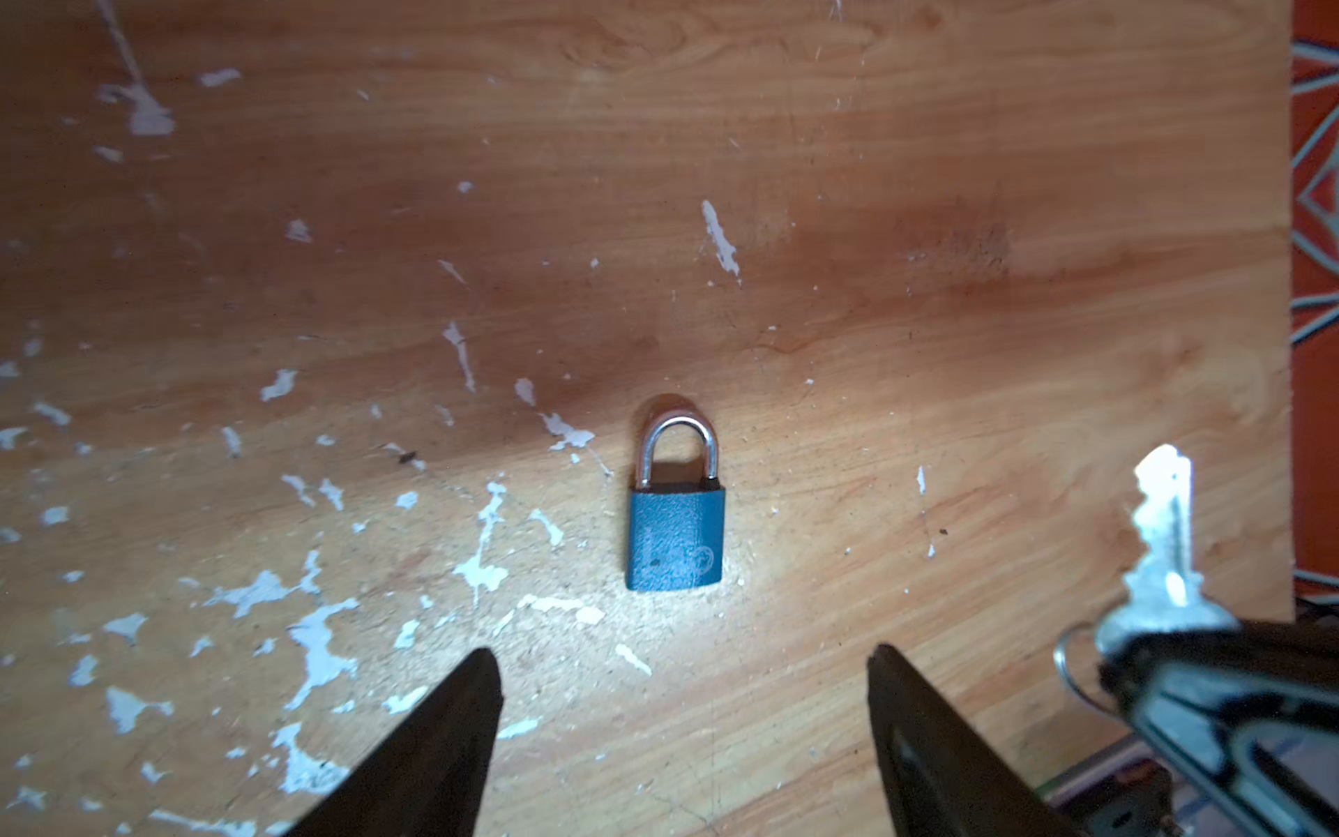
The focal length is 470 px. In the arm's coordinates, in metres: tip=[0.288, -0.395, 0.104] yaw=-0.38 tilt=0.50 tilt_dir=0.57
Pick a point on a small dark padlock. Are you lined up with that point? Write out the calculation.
Small dark padlock: at (676, 533)
Where the gripper would land: (604, 528)
Gap right in the image ~ 0.025 m
Gap up in the image ~ 0.000 m
Image right, in the arm's axes = (cos(yaw), sin(yaw)) = (cos(-0.38), sin(-0.38)) = (0.929, -0.371)
Image up, in the arm's axes = (-sin(yaw), cos(yaw)) = (0.371, 0.929)
Move = gap right * image right + gap up * image up = 0.025 * (0.929, -0.371) + 0.000 * (0.371, 0.929) = (0.023, -0.009) m
Target = tip + move = (0.288, -0.395) + (0.023, -0.009) = (0.311, -0.404) m
Distance to move = sqrt(0.023**2 + (-0.009)**2) = 0.025 m
Lined up (within 0.02 m)? 0.025 >= 0.02, so no
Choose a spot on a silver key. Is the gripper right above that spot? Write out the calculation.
Silver key: at (1169, 594)
Where the gripper would land: (604, 528)
Gap right in the image ~ 0.334 m
Gap up in the image ~ -0.069 m
Image right, in the arm's axes = (cos(yaw), sin(yaw)) = (cos(-0.38), sin(-0.38)) = (0.929, -0.371)
Image up, in the arm's axes = (-sin(yaw), cos(yaw)) = (0.371, 0.929)
Move = gap right * image right + gap up * image up = 0.334 * (0.929, -0.371) + (-0.069) * (0.371, 0.929) = (0.285, -0.188) m
Target = tip + move = (0.288, -0.395) + (0.285, -0.188) = (0.573, -0.583) m
Distance to move = sqrt(0.285**2 + (-0.188)**2) = 0.341 m
Lined up (within 0.02 m)? 0.341 >= 0.02, so no
